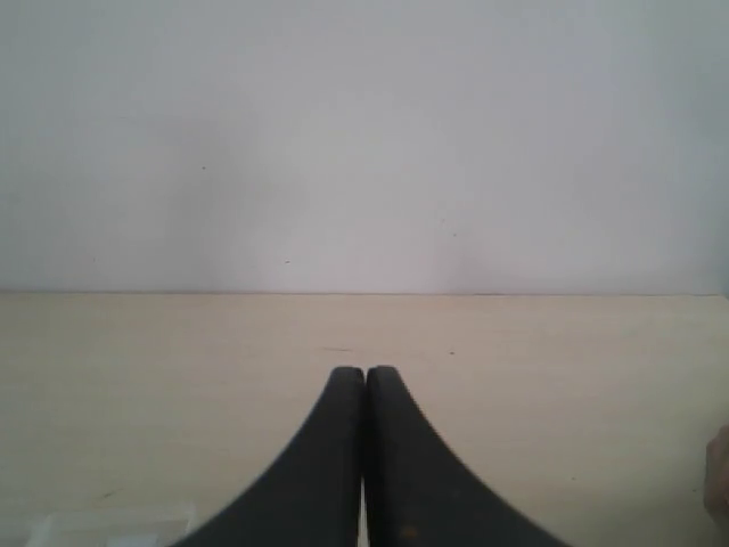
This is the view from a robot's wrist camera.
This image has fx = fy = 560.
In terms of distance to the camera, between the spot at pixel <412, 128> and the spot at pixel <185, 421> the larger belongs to the spot at pixel <412, 128>.
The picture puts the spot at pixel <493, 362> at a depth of 57.0 centimetres.
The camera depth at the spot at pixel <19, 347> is 60.0 centimetres.
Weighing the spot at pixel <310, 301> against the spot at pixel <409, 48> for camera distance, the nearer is the spot at pixel <409, 48>.
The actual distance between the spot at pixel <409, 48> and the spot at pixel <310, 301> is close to 31.9 centimetres.
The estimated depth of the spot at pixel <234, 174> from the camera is 67.0 centimetres.
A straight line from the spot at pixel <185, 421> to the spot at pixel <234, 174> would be 30.2 centimetres long.
